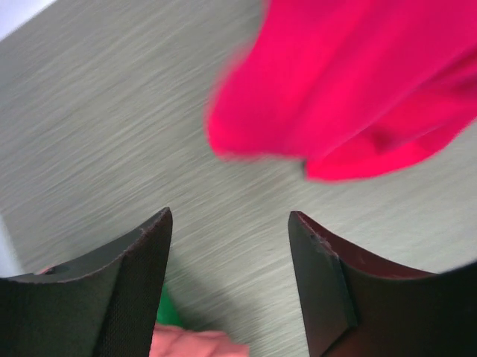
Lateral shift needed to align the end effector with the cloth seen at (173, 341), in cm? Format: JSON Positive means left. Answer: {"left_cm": 6.0}
